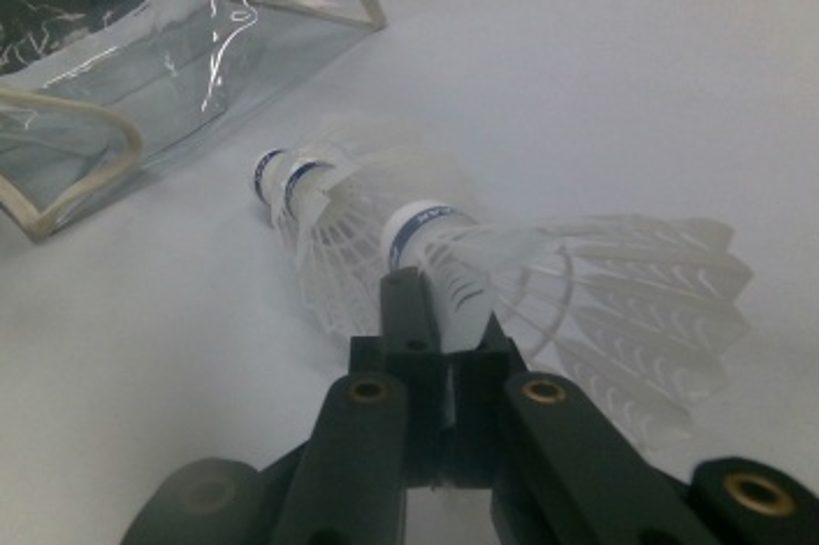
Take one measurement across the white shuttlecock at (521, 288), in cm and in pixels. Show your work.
Physical size ~ 15.0 cm
Edge pixels: (272, 218), (728, 347)
Size in pixels = sqrt((728 - 272)**2 + (347 - 218)**2) = 474 px
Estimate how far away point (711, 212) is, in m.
0.176
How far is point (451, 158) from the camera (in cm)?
22.5
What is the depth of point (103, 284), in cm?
21.7
